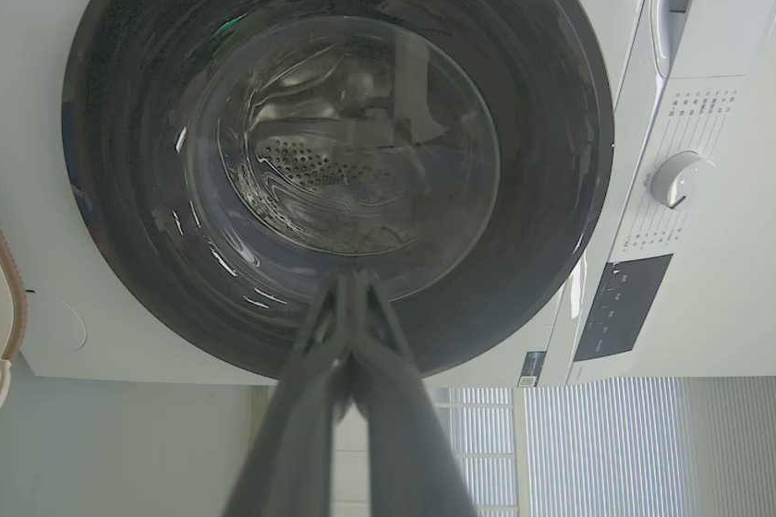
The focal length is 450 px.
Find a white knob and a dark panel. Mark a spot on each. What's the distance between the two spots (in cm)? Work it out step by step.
White knob: pixel (675, 179), depth ≈ 43.4 cm
Dark panel: pixel (621, 306), depth ≈ 53.8 cm
Gap across the image ≈ 13.5 cm
Depth gap = 53.8 - 43.4 = 10.4 cm
Straight-line distance = √(gap across the image² + depth gap²) = √(13.5² + 10.4²) = 17.0 cm
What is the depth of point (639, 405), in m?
1.915
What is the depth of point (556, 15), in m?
0.341
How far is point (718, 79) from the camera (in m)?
0.402
